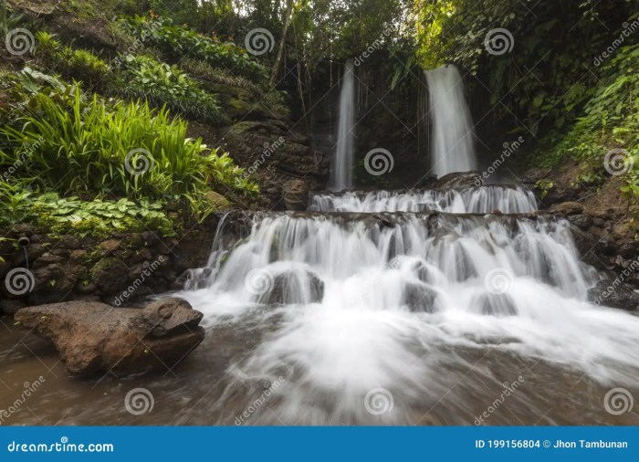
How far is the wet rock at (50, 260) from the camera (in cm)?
330.9
